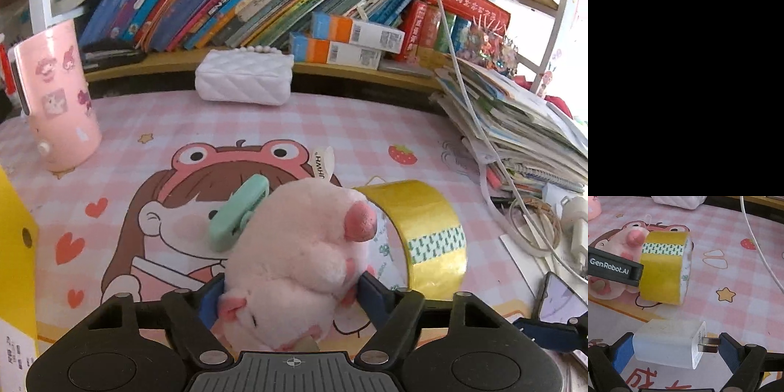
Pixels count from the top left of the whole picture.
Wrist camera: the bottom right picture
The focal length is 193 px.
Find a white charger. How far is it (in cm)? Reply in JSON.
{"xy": [668, 344], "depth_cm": 11.8}
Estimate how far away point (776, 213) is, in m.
0.40
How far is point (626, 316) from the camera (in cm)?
22.4
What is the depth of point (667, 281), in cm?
18.1
